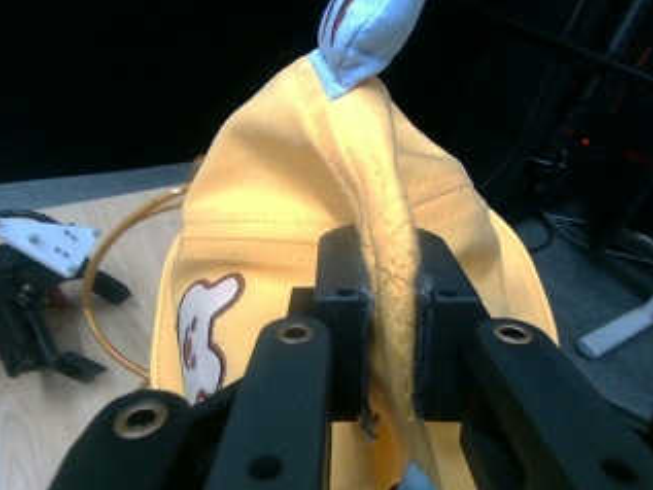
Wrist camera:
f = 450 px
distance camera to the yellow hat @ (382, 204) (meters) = 0.09
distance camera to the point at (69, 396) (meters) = 0.40
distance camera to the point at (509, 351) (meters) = 0.07
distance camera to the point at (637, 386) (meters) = 1.28
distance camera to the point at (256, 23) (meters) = 1.33
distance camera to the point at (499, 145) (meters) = 1.39
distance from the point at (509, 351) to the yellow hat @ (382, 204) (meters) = 0.04
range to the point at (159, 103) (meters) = 1.37
